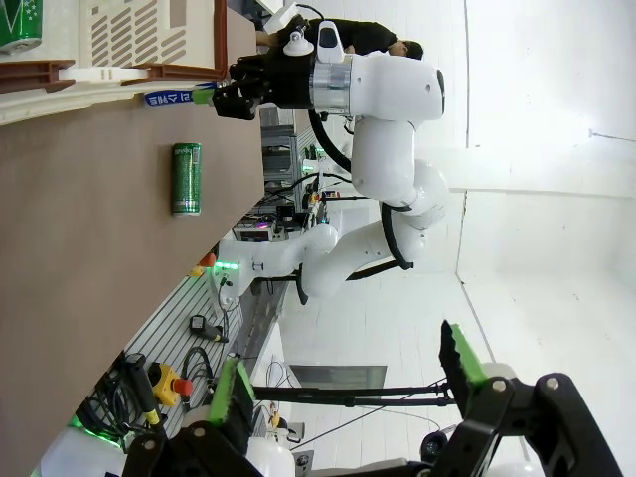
Q: How far does the spot at pixel x=216, y=166 sit from the spot at pixel x=68, y=372, in meters? Leave out the unit.
A: 0.57
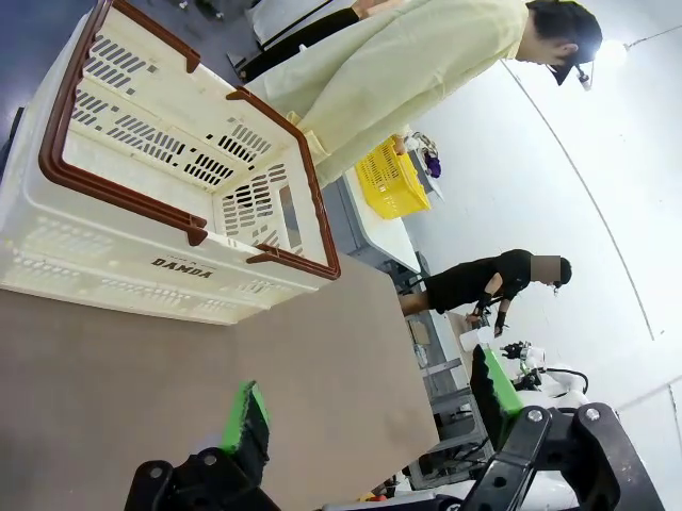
Q: How far does the spot at pixel x=510, y=220 sit from the spot at pixel x=90, y=391, in meters? Leave out the unit.
A: 4.25
